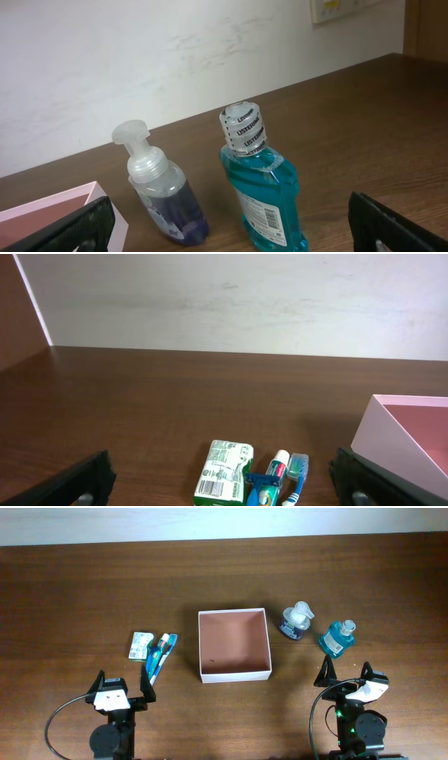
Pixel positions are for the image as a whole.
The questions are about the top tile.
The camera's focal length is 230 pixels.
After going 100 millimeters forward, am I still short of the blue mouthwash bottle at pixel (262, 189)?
no
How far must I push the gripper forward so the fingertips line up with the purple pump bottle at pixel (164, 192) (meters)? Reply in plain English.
The fingertips would come level with the purple pump bottle at pixel (164, 192) after a forward move of 0.112 meters.
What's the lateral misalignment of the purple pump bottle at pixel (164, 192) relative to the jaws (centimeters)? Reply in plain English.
Taken left-right from the claw, the purple pump bottle at pixel (164, 192) is located 5.9 centimeters left.
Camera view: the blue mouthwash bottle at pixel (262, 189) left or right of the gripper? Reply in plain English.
Aligning the TCP with the blue mouthwash bottle at pixel (262, 189) requires a shift to the right.
